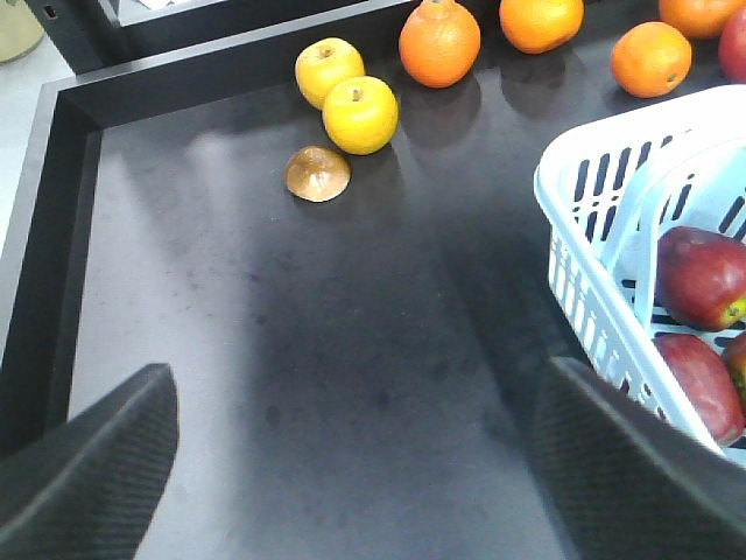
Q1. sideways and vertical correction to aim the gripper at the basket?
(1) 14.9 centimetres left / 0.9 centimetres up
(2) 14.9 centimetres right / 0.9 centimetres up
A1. 2

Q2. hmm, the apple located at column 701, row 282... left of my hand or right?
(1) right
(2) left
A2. 1

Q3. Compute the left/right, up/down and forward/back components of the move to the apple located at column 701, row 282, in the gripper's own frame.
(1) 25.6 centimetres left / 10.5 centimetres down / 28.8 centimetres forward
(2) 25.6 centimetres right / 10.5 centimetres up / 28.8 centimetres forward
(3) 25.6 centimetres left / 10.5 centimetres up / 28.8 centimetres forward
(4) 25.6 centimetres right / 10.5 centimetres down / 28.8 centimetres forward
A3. 4

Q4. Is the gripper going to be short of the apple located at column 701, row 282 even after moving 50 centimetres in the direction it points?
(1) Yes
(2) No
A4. 2

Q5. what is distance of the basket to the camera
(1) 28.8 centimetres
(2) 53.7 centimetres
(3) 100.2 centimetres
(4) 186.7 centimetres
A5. 1

